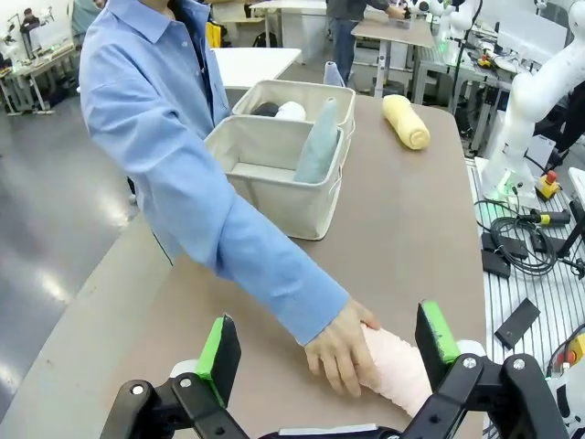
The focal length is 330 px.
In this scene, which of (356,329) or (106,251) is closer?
(356,329)

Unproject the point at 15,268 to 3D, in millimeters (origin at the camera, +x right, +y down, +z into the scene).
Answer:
(-1877, 307, 1691)

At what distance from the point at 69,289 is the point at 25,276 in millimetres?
455

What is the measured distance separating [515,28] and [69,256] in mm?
3475

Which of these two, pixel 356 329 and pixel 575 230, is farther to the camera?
pixel 575 230

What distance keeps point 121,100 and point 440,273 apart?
63.0cm

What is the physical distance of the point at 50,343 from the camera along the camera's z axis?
1340mm

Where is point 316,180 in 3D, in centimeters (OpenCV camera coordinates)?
(5.2, -8.6, 66.2)

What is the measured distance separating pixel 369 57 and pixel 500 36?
169.9cm

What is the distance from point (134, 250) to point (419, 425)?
1960mm

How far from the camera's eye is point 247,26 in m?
3.659

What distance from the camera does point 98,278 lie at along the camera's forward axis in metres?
1.645

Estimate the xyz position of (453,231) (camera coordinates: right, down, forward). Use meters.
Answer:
(0.355, 0.018, 0.663)

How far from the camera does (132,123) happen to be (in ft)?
1.370

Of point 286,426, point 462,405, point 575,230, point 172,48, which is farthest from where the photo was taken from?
point 575,230

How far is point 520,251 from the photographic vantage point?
777 mm

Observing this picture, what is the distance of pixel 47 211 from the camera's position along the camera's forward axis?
2071 mm

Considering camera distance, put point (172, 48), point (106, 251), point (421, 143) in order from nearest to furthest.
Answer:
point (172, 48) → point (421, 143) → point (106, 251)

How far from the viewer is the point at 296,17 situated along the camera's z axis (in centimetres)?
328.9

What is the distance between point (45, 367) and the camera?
1238mm

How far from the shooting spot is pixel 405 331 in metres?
0.512

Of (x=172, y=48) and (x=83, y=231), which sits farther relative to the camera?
(x=83, y=231)

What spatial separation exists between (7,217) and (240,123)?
102.14 inches
